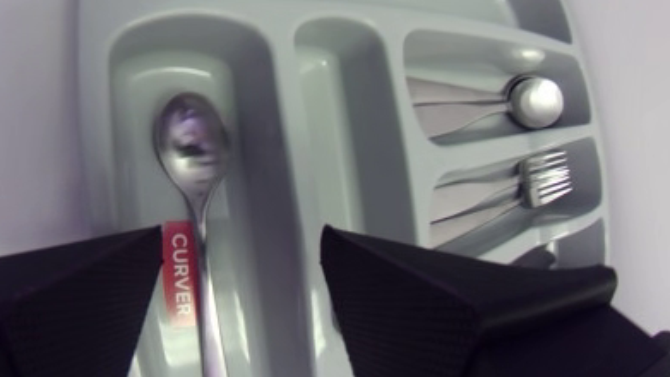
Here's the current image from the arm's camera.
1. What is the distance between the camera and point (132, 278), in m?
0.089 meters.
2. Tell me which of point (256, 371) and point (295, 175) is more distant from the lens.
Point (256, 371).
3. Give me the range from the camera to point (285, 124). (in m)
0.132 meters.
4. What depth would a depth sensor at the camera report for point (304, 275), in m?
0.134 meters.
5. What's the camera's distance to point (84, 148), in m?
0.102 meters.
6. From the camera, how far is point (134, 223), in m?
0.132 meters.
7. What distance separates point (304, 275) from point (256, 371), in m?
0.058 meters.
